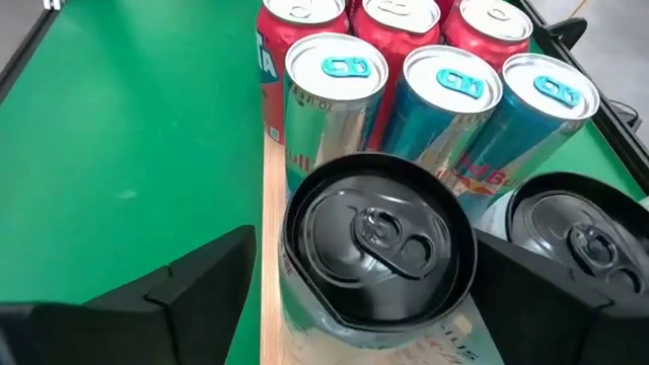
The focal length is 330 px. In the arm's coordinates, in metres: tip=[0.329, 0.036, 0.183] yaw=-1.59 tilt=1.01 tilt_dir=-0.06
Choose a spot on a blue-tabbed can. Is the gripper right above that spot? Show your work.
Blue-tabbed can: at (546, 107)
Going straight down, the gripper lands at: (360, 241)
Gap right in the picture ≈ 0.095 m
Gap up in the picture ≈ 0.075 m
Picture right, in the arm's axes = (cos(yaw), sin(yaw)) = (cos(-1.59), sin(-1.59)) = (-0.019, -1.000)
Picture up, in the arm's axes = (-sin(yaw), cos(yaw)) = (1.000, -0.019)
Move = gap right × picture right + gap up × picture up = 0.095 × (-0.019, -1.000) + 0.075 × (1.000, -0.019) = (0.073, -0.096) m
Target = tip + move = (0.329, 0.036) + (0.073, -0.096) = (0.402, -0.060) m
Distance to move = √(0.073² + (-0.096)²) = 0.121 m
Lined up (within 0.02 m)? 0.121 ≥ 0.02, so no
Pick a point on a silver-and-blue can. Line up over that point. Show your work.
Silver-and-blue can: at (449, 86)
Going straight down, the gripper lands at: (360, 241)
Gap right in the picture ≈ 0.048 m
Gap up in the picture ≈ 0.087 m
Picture right, in the arm's axes = (cos(yaw), sin(yaw)) = (cos(-1.59), sin(-1.59)) = (-0.019, -1.000)
Picture up, in the arm's axes = (-sin(yaw), cos(yaw)) = (1.000, -0.019)
Move = gap right × picture right + gap up × picture up = 0.048 × (-0.019, -1.000) + 0.087 × (1.000, -0.019) = (0.086, -0.050) m
Target = tip + move = (0.329, 0.036) + (0.086, -0.050) = (0.415, -0.014) m
Distance to move = √(0.086² + (-0.050)²) = 0.099 m
Lined up before moving (within 0.02 m)? 0.099 ≥ 0.02, so no
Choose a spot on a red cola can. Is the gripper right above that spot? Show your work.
Red cola can: at (291, 19)
Going straight down, the gripper lands at: (360, 241)
Gap right in the picture ≈ -0.035 m
Gap up in the picture ≈ 0.152 m
Picture right, in the arm's axes = (cos(yaw), sin(yaw)) = (cos(-1.59), sin(-1.59)) = (-0.019, -1.000)
Picture up, in the arm's axes = (-sin(yaw), cos(yaw)) = (1.000, -0.019)
Move = gap right × picture right + gap up × picture up = -0.035 × (-0.019, -1.000) + 0.152 × (1.000, -0.019) = (0.153, 0.032) m
Target = tip + move = (0.329, 0.036) + (0.153, 0.032) = (0.482, 0.068) m
Distance to move = √(0.153² + 0.032²) = 0.156 m
Lined up (within 0.02 m)? 0.156 ≥ 0.02, so no
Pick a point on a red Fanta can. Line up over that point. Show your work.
Red Fanta can: at (488, 28)
Going straight down, the gripper lands at: (360, 241)
Gap right in the picture ≈ 0.096 m
Gap up in the picture ≈ 0.165 m
Picture right, in the arm's axes = (cos(yaw), sin(yaw)) = (cos(-1.59), sin(-1.59)) = (-0.019, -1.000)
Picture up, in the arm's axes = (-sin(yaw), cos(yaw)) = (1.000, -0.019)
Move = gap right × picture right + gap up × picture up = 0.096 × (-0.019, -1.000) + 0.165 × (1.000, -0.019) = (0.163, -0.099) m
Target = tip + move = (0.329, 0.036) + (0.163, -0.099) = (0.492, -0.063) m
Distance to move = √(0.163² + (-0.099)²) = 0.191 m
Lined up before moving (within 0.02 m)? 0.191 ≥ 0.02, so no
